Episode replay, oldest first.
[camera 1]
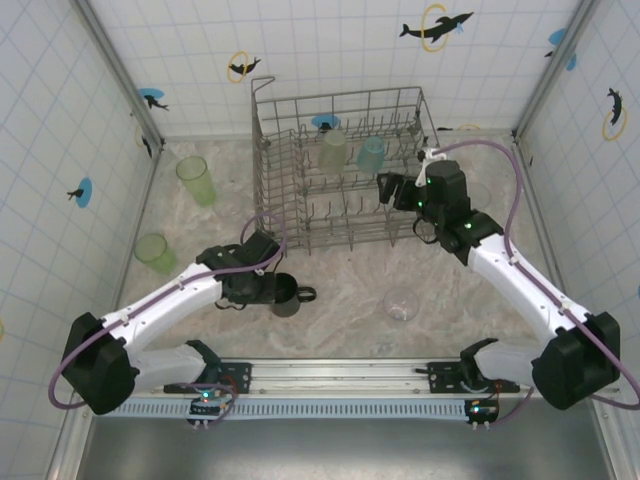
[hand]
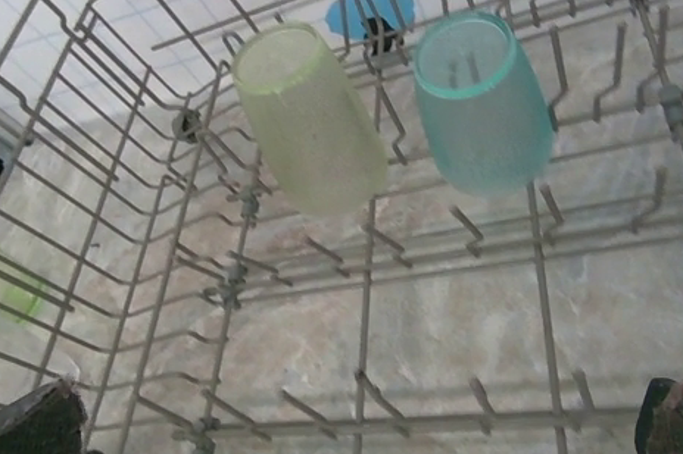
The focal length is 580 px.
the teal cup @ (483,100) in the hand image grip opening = 6.7 cm.
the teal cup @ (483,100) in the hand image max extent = 10.8 cm.
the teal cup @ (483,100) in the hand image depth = 29.1 cm.
